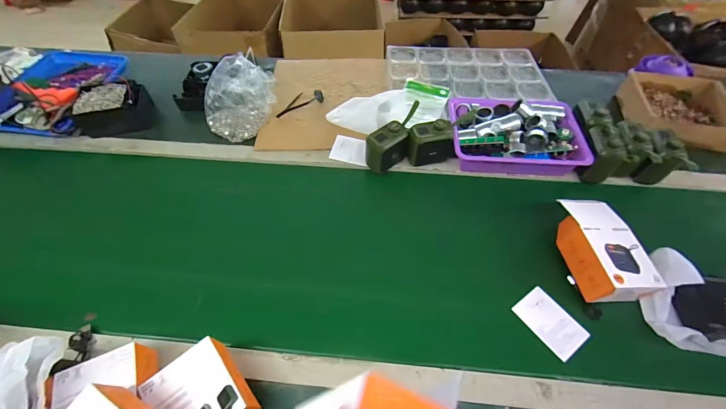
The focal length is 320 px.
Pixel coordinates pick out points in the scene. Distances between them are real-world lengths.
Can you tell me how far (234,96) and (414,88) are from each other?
0.454 metres

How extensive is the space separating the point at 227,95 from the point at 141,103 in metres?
0.239

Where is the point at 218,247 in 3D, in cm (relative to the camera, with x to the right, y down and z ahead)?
(-37.2, 11.1, 81.7)

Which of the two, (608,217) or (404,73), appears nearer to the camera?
(608,217)

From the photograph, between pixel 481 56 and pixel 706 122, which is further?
pixel 481 56

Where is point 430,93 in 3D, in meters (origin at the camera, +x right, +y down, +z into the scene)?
(0.173, -0.286, 0.812)

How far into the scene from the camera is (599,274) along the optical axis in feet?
1.636

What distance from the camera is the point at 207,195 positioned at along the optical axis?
791 mm

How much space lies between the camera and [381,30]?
1.212m

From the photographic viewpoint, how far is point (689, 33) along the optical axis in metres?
1.226

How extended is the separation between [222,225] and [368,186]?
389 mm

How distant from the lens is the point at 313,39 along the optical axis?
1.212 metres

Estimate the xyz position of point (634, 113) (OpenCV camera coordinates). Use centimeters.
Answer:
(66.2, -22.2, 77.0)

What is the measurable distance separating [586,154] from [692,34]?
112.7cm

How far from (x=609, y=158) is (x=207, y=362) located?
0.776 metres

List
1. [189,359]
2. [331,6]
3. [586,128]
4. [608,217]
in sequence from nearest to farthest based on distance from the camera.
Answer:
[189,359] < [608,217] < [586,128] < [331,6]

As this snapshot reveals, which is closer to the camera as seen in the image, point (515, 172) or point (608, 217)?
point (608, 217)

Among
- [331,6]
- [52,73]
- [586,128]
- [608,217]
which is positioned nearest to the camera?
[608,217]

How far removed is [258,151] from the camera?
75.8 centimetres

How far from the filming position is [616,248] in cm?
51.7

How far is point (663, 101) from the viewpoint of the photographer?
2.561 ft

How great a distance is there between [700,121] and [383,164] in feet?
2.506

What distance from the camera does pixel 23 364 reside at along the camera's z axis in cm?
35.2
